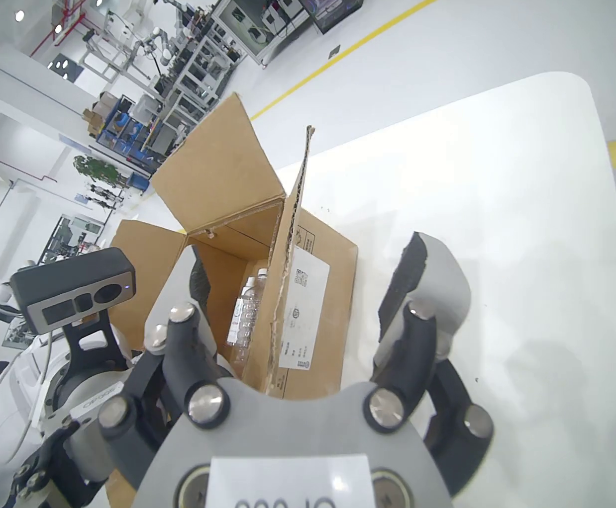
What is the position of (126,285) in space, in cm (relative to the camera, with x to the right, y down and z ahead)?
(-13.6, 2.4, 17.2)

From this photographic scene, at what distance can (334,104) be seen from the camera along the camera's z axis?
165.7cm

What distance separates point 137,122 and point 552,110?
6.77 m

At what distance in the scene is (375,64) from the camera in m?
1.51

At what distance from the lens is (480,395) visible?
22.5 cm

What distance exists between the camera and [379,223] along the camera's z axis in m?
0.37

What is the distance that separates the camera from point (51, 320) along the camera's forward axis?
0.456 ft

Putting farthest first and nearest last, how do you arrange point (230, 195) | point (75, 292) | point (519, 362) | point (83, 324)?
point (230, 195) > point (519, 362) > point (83, 324) > point (75, 292)

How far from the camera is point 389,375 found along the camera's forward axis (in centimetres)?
6.9

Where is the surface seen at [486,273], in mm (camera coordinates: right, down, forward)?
(191, 21, 254)

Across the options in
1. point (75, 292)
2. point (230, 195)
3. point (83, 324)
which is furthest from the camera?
point (230, 195)

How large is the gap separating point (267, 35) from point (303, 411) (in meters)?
3.92

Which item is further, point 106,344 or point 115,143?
point 115,143

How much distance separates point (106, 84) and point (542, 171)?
25.253 feet

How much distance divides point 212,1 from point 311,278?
6.61 meters

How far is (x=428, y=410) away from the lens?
0.790ft

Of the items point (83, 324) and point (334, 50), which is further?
point (334, 50)

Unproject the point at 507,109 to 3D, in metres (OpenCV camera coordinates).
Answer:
(0.258, -0.186, 0.285)

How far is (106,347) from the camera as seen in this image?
0.671 ft

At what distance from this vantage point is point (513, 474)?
189 mm

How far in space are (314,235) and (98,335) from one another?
0.23m

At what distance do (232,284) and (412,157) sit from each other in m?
0.41

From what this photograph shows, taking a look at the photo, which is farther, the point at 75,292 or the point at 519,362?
the point at 519,362
